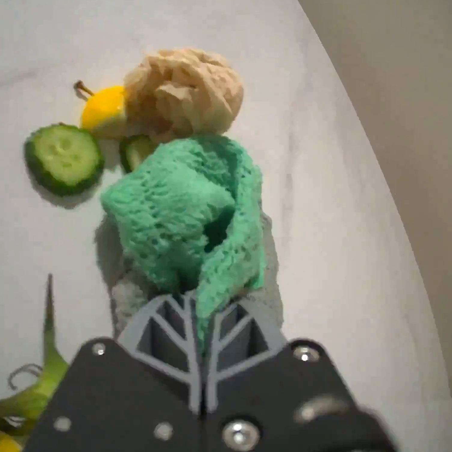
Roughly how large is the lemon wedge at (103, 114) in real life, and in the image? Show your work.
Physical size ≈ 2.0 cm
Edge pixels: (103, 89), (103, 138)
Size in pixels = 138 − 89 = 49 px
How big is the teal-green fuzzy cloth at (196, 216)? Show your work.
Physical size ≈ 6.5 cm
Edge pixels: (146, 158), (258, 287)
Size in pixels = √((258 − 146)² + (287 − 158)²) = 171 px
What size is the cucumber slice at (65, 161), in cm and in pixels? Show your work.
Physical size ≈ 2.5 cm
Edge pixels: (50, 125), (78, 193)
Size in pixels = √((78 − 50)² + (193 − 125)²) = 74 px
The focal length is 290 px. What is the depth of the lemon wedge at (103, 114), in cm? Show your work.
Depth = focal length × physical size ÷ size in pixels = 290 × 2.0 ÷ 49 = 11.8 cm
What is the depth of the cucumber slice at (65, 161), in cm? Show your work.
Depth = focal length × physical size ÷ size in pixels = 290 × 2.5 ÷ 74 = 9.8 cm
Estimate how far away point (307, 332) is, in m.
0.187
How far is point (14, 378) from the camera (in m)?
0.070
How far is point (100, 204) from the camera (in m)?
0.109
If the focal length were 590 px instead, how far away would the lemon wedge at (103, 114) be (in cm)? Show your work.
Depth = focal length × physical size ÷ size in pixels = 590 × 2.0 ÷ 49 = 24.1 cm
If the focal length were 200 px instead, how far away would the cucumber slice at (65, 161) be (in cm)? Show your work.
Depth = focal length × physical size ÷ size in pixels = 200 × 2.5 ÷ 74 = 6.8 cm
